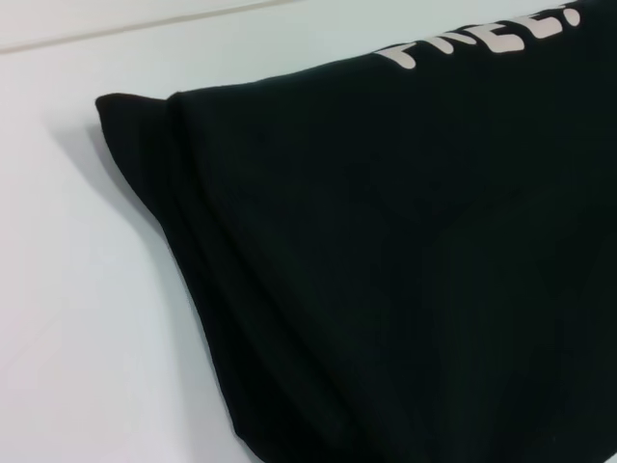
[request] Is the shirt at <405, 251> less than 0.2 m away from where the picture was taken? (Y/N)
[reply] N.
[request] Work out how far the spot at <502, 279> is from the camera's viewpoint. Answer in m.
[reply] 0.274
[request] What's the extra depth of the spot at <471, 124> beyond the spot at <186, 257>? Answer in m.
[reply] 0.077
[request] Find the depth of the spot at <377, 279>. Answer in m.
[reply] 0.250
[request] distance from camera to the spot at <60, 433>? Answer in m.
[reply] 0.203
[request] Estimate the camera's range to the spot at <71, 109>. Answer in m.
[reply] 0.281
